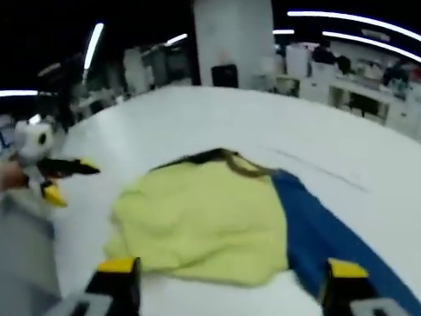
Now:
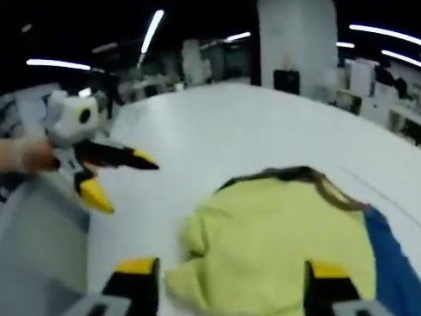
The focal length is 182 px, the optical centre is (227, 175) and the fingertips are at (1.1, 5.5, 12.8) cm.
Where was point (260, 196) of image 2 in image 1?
[174, 178]
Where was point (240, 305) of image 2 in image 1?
[156, 260]
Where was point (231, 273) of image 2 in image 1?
[151, 239]
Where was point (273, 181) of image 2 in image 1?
[186, 165]
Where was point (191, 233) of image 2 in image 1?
[116, 214]
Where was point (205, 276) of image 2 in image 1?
[129, 244]
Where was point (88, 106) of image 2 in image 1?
[44, 130]
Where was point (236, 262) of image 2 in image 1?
[155, 230]
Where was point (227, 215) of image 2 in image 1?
[143, 196]
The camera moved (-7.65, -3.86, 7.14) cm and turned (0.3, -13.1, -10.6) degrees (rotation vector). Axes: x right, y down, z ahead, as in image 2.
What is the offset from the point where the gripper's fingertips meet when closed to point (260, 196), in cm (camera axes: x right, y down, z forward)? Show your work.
Match in image 1: (174, 178)
Lens distortion: small
Corrected for the turn = (174, 178) rotated by (-0.3, 13.1, 10.6) degrees = (217, 173)
Disparity in x = 217 - 260 = -43 px
Pixels from centre = 217 - 227 = -10 px
Depth = (focal length * move right - pixels from centre * move ahead) / disparity = (182 * (-7.65) - (-10) * 7.14) / (-43) = (-1392.3 - (-71.4)) / (-43) = -1320.9 / (-43) = 30.7 cm
Right of the camera: about 5.6 cm
Down from the camera: about 3.7 cm
Offset = (right, down, depth) - fingertips = (5.6, 3.7, 30.7) - (1.1, 5.5, 12.8) = (4.5, -1.8, 17.9) cm
Between the fingers? no
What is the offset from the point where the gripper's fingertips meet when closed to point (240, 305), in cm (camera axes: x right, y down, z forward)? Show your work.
Match in image 1: (156, 260)
Lens distortion: too large to triangulate
Depth: about 15.6 cm
Right of the camera: about 1.3 cm
Down from the camera: about 13.7 cm
Offset = (right, down, depth) - fingertips = (1.3, 13.7, 15.6) - (1.1, 5.5, 12.8) = (0.2, 8.2, 2.8) cm
Between the fingers? no
